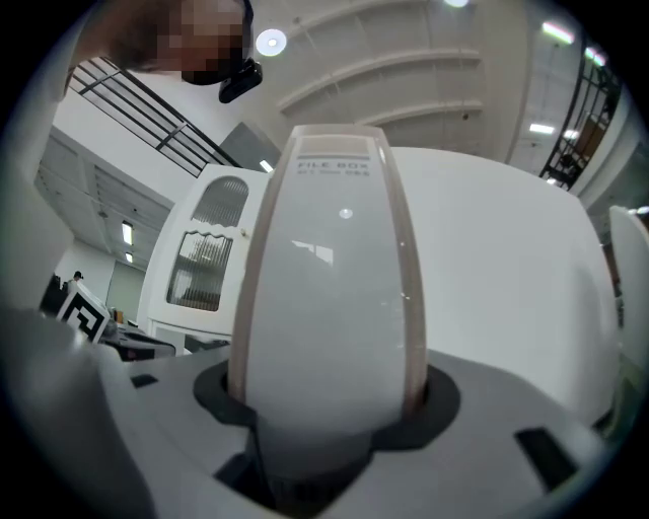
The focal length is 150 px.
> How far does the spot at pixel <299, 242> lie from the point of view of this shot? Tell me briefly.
Along the camera's viewing axis, the spot at pixel <299, 242> is 6.7 cm out.
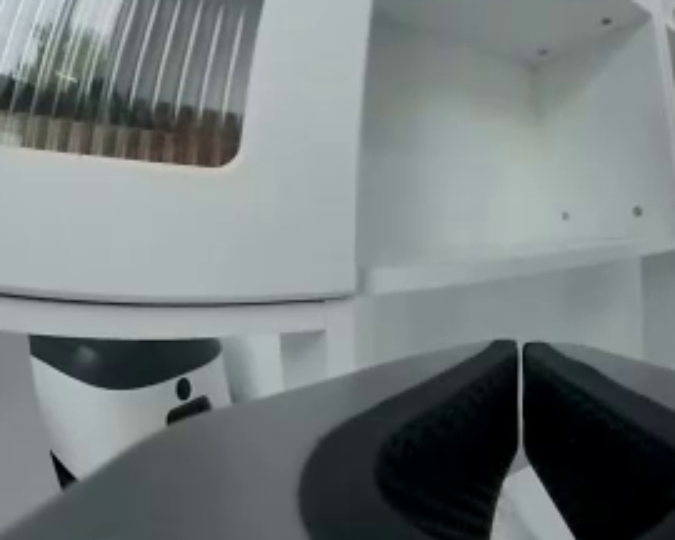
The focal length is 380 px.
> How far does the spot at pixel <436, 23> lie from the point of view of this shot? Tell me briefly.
Along the camera's viewing axis, the spot at pixel <436, 23> is 43.3 cm out.
